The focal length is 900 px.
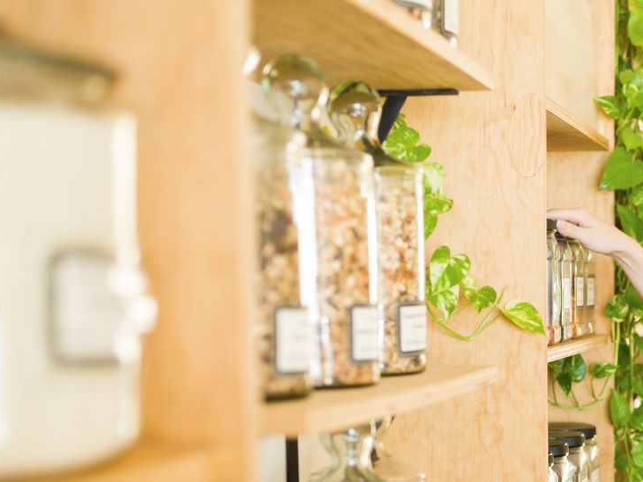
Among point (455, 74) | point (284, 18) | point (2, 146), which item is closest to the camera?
point (2, 146)

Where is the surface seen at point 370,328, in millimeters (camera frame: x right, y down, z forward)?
(52, 93, 960)

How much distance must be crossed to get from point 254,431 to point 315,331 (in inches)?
12.3

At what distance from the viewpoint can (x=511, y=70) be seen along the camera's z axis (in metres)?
1.52

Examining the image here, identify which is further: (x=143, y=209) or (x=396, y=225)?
(x=396, y=225)

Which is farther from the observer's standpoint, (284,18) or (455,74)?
(455,74)

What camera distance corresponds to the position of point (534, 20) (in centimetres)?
151

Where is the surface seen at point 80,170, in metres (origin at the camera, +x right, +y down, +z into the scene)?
(-0.14, -0.04, 0.53)

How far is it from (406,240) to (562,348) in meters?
0.75

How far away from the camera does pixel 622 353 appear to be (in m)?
2.37

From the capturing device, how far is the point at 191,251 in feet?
2.04

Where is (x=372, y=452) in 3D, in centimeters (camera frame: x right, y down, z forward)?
(7, 28, 118)

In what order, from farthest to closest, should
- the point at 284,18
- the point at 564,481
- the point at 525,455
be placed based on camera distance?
1. the point at 564,481
2. the point at 525,455
3. the point at 284,18

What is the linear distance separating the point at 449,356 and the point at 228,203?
97cm

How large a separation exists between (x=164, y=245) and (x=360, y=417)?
0.98 ft

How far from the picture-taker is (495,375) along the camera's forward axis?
1.26m

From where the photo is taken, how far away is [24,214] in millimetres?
502

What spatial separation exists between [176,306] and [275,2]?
371 millimetres

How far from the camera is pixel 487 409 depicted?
5.00 ft

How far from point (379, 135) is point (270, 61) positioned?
0.92 feet

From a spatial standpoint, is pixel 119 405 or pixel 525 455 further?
pixel 525 455

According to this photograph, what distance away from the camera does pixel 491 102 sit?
5.02ft

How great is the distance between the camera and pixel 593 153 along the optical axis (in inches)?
90.6
